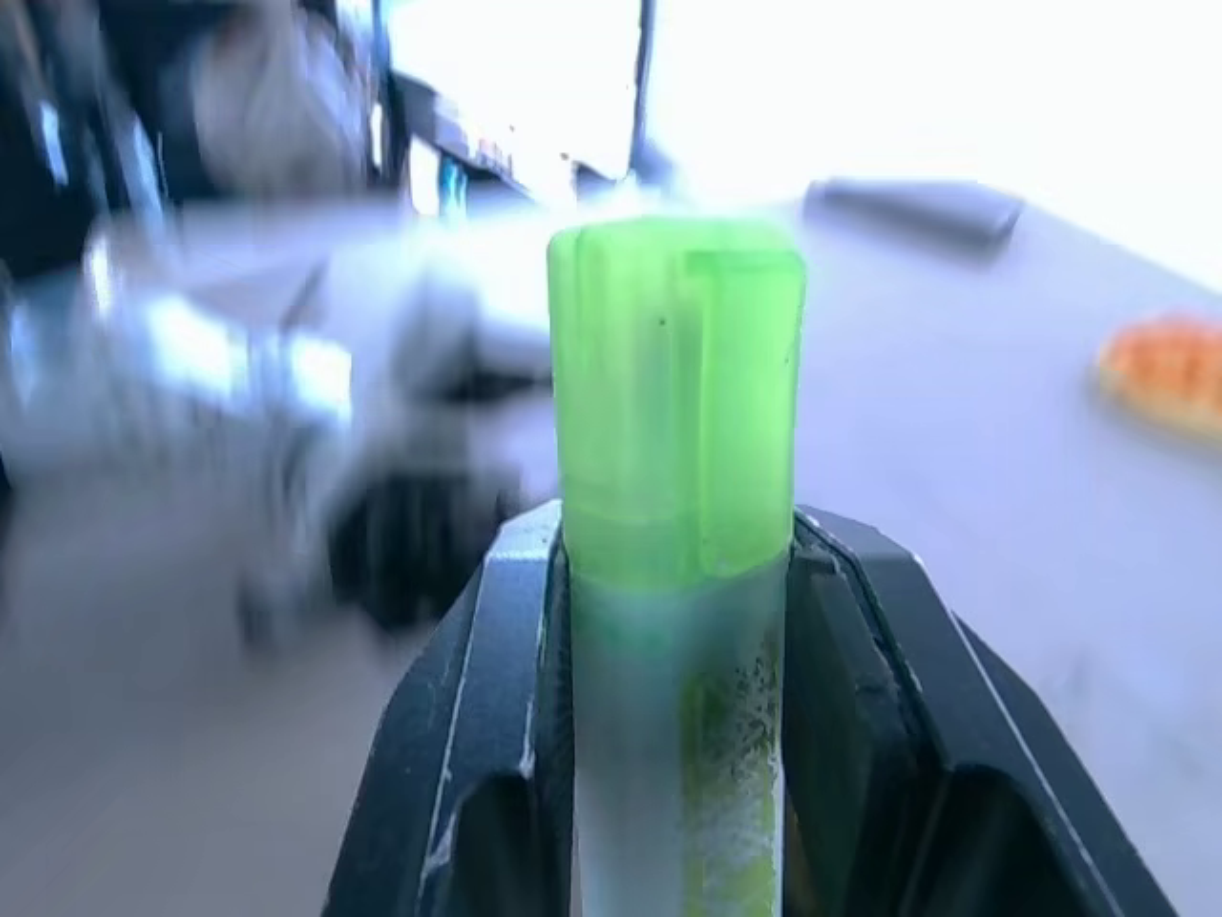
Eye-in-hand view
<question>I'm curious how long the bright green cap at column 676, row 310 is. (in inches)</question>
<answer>1.4 inches</answer>
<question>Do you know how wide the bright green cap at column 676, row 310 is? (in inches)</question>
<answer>0.9 inches</answer>
